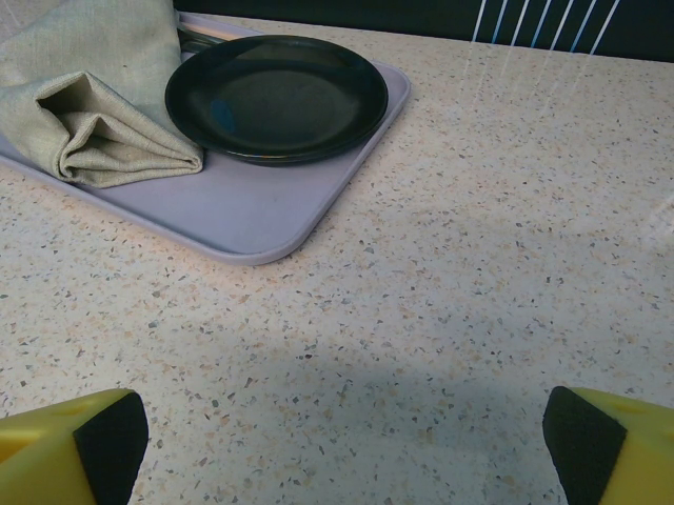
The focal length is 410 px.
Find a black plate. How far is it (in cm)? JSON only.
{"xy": [276, 97], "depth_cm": 29.0}
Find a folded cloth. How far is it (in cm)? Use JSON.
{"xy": [95, 96], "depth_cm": 21.8}
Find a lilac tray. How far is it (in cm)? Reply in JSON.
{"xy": [242, 210], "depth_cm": 23.4}
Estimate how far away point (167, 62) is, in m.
0.31
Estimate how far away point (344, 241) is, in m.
0.23
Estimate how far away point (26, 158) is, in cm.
26.0
